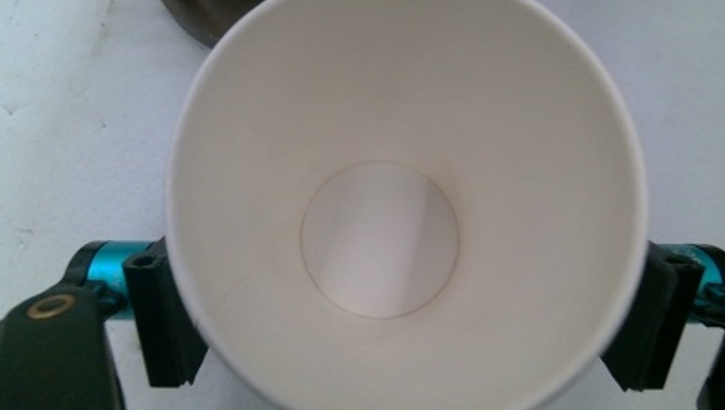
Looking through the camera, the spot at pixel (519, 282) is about 8.0 centimetres away.
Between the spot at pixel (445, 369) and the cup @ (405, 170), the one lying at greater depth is the cup @ (405, 170).
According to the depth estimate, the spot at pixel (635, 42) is 15.3 centimetres from the camera.
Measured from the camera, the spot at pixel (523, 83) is 7.6 centimetres away.
